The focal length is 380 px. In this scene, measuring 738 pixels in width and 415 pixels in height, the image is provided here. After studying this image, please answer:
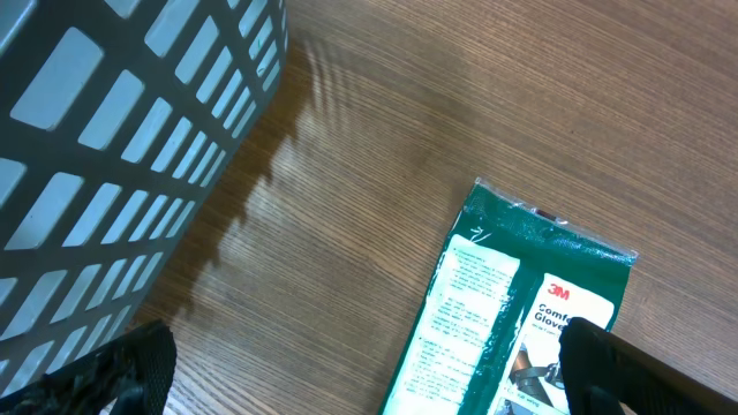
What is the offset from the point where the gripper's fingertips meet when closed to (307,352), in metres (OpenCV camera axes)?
(-0.045, 0.071, 0.176)

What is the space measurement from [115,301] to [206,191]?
8.1cm

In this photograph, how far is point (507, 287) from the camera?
0.27m

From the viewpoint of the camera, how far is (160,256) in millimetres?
229

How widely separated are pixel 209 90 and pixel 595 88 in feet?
0.96

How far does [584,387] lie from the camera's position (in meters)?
0.08

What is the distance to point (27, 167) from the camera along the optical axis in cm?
9.8

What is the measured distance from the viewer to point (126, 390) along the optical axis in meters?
0.07

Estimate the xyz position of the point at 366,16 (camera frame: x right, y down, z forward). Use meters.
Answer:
(-0.004, -0.156, 0.303)

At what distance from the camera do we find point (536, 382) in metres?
0.26

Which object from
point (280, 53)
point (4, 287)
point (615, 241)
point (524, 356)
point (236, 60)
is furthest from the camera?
point (615, 241)

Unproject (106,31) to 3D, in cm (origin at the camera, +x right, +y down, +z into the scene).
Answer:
(-7.1, -4.7, 9.9)

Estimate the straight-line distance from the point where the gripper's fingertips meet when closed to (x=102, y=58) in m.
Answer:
0.10

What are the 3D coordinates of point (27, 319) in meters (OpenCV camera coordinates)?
(-0.124, 0.040, 0.134)

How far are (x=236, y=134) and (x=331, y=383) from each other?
7.30 inches

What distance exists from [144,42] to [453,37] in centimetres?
24.9

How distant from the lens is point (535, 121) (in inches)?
11.71

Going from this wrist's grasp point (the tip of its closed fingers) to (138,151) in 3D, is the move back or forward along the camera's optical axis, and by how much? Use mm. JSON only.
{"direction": "forward", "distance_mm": 47}

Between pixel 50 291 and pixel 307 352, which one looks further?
pixel 307 352

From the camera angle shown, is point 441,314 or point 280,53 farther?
point 441,314

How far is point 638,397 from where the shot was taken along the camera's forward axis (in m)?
0.07

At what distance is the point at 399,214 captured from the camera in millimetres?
285

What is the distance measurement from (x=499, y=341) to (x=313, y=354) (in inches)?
5.28

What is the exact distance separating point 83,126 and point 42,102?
17mm

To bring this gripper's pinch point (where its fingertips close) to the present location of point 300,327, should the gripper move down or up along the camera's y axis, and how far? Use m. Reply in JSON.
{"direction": "down", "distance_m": 0.053}

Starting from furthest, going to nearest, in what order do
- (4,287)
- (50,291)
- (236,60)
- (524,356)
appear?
1. (524,356)
2. (236,60)
3. (50,291)
4. (4,287)

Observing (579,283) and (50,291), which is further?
(579,283)
